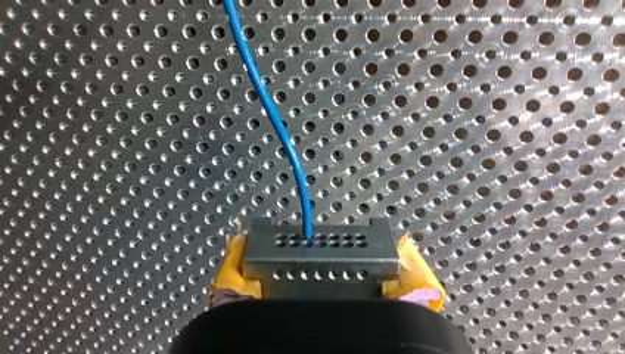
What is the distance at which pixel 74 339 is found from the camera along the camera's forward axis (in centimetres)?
43.6

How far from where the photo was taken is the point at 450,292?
1.120 feet

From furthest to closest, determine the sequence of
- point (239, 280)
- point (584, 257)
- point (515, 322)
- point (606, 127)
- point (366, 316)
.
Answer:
point (515, 322)
point (584, 257)
point (606, 127)
point (239, 280)
point (366, 316)

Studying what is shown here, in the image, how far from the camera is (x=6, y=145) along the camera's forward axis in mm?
356

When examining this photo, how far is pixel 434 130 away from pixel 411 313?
8.90 inches

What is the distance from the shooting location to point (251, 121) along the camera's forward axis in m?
0.316

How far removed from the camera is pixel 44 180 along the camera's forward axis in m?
0.368

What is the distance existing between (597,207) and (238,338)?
29.3 cm

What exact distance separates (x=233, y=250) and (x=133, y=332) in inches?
13.30

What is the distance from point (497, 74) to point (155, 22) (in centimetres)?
22.2

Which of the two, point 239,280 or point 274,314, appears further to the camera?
point 239,280

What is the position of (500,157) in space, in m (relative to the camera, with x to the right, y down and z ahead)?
(0.122, -0.021, 0.292)

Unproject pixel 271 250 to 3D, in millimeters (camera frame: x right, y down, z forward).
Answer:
(-12, 18, 130)

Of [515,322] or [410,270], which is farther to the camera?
[515,322]

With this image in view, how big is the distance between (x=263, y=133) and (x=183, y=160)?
6.7 centimetres

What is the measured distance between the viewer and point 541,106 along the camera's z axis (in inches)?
10.86

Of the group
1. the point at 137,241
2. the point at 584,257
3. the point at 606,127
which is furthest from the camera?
the point at 137,241

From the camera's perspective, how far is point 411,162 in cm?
30.4

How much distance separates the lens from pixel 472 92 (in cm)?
27.9

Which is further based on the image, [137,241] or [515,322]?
[137,241]

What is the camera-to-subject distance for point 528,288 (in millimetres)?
328

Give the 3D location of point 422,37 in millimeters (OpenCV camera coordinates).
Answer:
(66, -92, 271)

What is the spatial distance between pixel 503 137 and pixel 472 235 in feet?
0.241
